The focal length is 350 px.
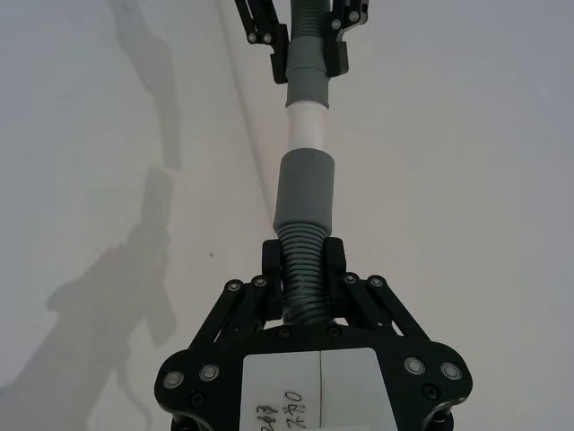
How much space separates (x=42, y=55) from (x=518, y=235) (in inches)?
19.94

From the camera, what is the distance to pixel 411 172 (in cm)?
47.4

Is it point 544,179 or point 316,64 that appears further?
point 544,179

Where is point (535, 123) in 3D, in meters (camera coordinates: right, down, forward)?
(0.314, -0.117, 0.443)

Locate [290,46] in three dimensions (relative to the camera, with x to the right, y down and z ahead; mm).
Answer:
(1, -95, 196)

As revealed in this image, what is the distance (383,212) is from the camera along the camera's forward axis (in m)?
0.486

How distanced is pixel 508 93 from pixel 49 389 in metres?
0.545

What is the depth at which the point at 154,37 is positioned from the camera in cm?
31.5

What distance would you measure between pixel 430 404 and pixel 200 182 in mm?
262

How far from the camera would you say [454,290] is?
450 mm

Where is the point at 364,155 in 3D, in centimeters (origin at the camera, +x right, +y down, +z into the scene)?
(10.7, -8.4, 49.9)

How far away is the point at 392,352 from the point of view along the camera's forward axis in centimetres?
10.8

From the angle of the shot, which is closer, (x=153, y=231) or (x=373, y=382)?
(x=373, y=382)

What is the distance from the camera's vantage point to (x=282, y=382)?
3.92 inches

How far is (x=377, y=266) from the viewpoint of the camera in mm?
487

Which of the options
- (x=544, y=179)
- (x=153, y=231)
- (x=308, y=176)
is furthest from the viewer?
(x=544, y=179)

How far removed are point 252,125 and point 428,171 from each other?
0.778 ft

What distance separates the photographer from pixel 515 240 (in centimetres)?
43.4

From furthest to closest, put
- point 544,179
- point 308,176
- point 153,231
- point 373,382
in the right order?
point 544,179, point 153,231, point 308,176, point 373,382

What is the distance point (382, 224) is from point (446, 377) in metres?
0.395

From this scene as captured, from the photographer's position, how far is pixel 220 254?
12.43 inches

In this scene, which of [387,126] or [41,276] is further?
[387,126]

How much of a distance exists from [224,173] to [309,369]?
272 millimetres
